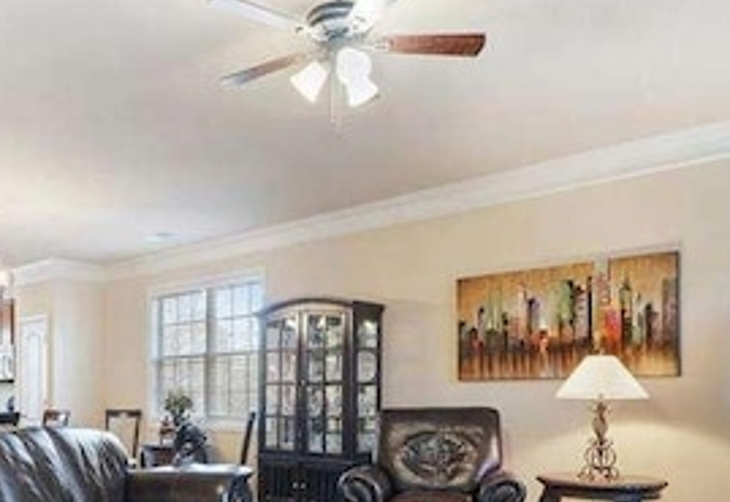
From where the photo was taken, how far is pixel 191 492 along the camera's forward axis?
358cm

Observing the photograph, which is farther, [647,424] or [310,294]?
[310,294]

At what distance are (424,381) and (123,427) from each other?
4014 millimetres

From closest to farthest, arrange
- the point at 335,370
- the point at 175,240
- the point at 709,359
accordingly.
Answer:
the point at 709,359 < the point at 335,370 < the point at 175,240

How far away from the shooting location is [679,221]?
180 inches

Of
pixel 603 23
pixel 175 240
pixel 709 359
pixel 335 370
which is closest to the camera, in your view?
pixel 603 23

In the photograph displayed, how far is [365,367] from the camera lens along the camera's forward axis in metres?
5.67

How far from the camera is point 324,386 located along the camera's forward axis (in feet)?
18.6

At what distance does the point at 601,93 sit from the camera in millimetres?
3992

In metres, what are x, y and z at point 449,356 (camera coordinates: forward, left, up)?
(5.41, -0.60, -0.79)

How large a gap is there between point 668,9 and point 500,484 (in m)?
2.44

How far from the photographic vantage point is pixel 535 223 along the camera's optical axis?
515 cm

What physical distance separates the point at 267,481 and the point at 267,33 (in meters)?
3.64

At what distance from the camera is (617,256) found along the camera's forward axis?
475 cm

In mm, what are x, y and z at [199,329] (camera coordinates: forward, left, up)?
(7471, 1685, -825)

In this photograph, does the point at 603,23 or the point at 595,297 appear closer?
the point at 603,23

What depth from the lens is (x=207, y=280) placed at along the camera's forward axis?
7.32 m

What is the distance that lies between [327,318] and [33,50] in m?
2.99

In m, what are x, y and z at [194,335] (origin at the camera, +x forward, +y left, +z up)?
(7.52, 1.75, -0.89)

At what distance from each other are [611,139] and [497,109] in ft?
3.00

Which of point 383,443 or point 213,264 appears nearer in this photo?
point 383,443

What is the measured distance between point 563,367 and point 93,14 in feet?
11.0

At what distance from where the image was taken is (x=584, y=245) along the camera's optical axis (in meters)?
4.90
